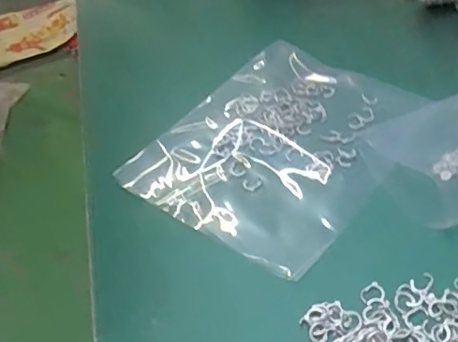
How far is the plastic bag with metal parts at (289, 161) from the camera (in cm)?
55.6
